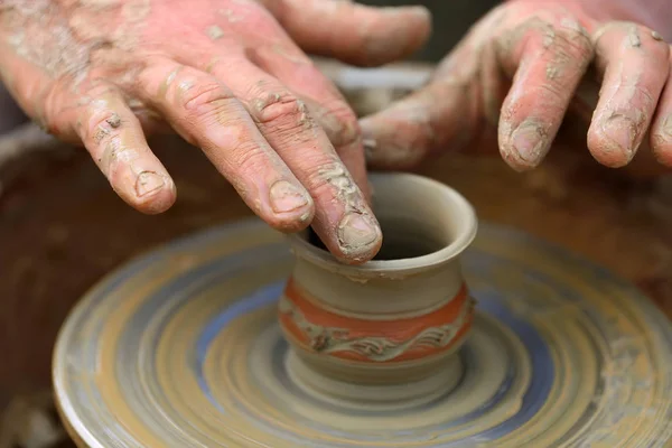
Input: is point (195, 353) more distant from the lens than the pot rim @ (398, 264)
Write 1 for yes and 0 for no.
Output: 1
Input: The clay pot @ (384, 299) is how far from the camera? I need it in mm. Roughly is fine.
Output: ~423 mm
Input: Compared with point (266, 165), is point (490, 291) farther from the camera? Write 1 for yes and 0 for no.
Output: 1
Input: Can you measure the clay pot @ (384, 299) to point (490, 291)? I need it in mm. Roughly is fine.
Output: ~109 mm
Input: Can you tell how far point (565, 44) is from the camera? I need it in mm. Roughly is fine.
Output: ~440 mm
